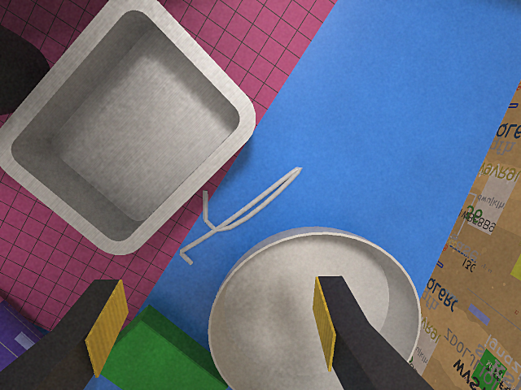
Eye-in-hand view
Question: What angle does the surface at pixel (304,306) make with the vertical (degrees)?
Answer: 90

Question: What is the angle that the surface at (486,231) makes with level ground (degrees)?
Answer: 90

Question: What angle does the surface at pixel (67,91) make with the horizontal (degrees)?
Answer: 90

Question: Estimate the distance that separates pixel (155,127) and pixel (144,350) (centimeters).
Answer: 14

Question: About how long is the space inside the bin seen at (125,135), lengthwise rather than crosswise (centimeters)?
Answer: 9

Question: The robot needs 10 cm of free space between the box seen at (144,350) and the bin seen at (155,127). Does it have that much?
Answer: no

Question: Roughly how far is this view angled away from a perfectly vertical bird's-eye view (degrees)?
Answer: 15

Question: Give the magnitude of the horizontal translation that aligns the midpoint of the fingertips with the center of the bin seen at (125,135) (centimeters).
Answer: 7

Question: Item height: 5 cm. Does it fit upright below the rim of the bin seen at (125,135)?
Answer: no

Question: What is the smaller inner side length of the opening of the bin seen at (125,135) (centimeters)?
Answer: 7

